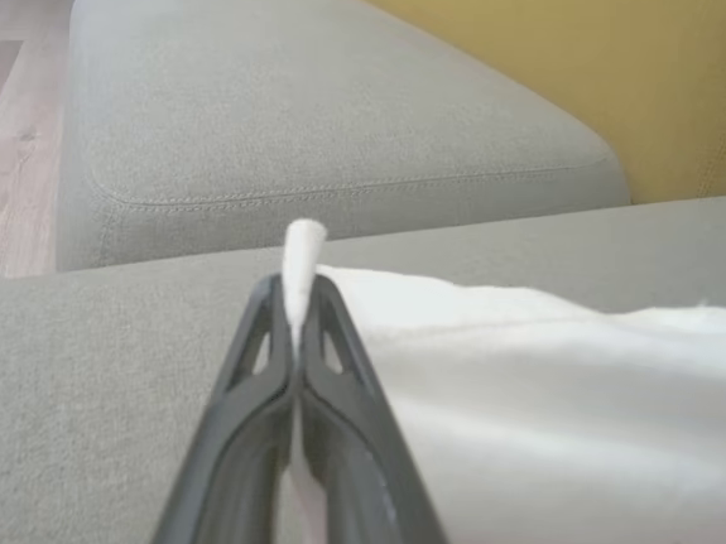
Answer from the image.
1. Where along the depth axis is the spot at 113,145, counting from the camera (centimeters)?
About 52.5 cm
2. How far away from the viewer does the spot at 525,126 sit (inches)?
About 25.1 in
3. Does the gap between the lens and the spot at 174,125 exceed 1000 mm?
No
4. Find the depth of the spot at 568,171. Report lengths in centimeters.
About 62.0 cm
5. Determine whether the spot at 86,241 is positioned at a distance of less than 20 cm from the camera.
No
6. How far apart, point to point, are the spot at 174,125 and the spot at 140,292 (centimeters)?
About 27.1 cm
